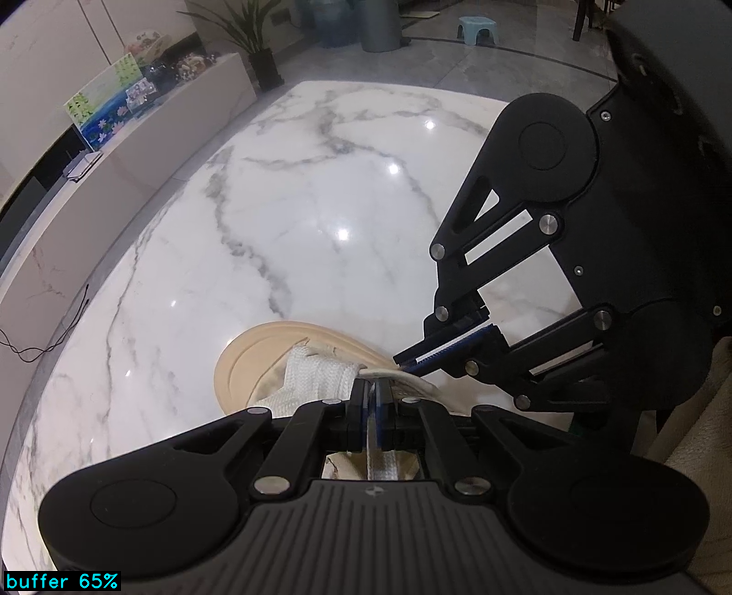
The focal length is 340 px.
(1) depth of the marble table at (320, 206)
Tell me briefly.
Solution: 37.7 centimetres.
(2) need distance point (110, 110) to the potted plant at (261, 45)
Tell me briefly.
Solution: Around 83.4 centimetres, point to point.
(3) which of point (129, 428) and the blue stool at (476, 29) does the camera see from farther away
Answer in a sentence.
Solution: It's the blue stool at (476, 29).
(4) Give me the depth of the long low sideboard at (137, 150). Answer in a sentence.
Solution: I'd estimate 104.1 centimetres.
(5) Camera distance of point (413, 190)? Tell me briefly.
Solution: About 36.7 centimetres.
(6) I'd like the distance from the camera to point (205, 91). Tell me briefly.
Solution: Close to 118.3 centimetres.
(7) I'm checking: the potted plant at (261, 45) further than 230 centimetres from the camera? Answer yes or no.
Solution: no
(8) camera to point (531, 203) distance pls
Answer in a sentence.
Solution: It's roughly 11.1 centimetres from the lens.
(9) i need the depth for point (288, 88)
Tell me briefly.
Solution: Approximately 147.1 centimetres.
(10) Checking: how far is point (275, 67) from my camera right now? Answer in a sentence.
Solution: The camera is 143.7 centimetres from point (275, 67).
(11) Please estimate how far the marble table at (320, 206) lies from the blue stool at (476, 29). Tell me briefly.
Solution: 195.3 centimetres or so.
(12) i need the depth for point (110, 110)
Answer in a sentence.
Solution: The camera is 95.8 centimetres from point (110, 110).
